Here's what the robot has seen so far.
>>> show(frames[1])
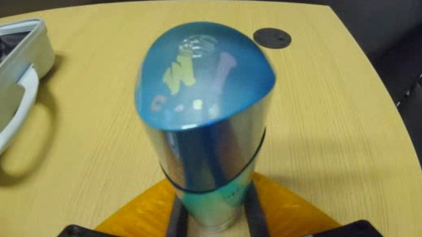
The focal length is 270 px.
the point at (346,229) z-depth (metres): 0.084
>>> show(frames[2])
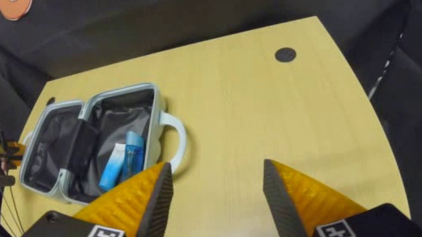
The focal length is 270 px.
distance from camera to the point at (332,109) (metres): 0.504
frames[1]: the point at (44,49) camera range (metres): 0.299
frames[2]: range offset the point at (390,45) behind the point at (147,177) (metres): 0.651
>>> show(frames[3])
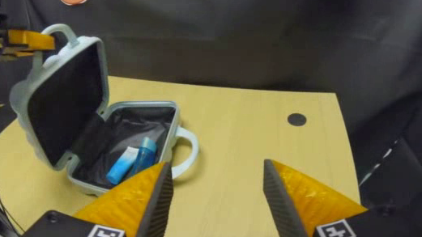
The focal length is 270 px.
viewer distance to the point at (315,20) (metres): 0.661
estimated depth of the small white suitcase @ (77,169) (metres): 0.554
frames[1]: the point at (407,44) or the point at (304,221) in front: point at (304,221)
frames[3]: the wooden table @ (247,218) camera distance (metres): 0.491
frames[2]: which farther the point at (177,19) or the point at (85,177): point at (177,19)
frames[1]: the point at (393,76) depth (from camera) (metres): 0.632
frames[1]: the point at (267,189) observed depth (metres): 0.129
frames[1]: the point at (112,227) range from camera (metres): 0.099
